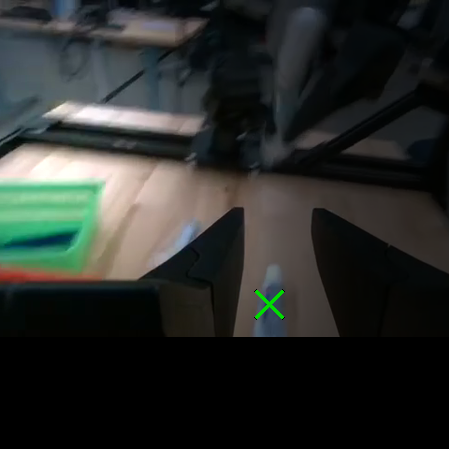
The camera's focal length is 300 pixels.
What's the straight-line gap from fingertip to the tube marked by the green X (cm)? 24.2
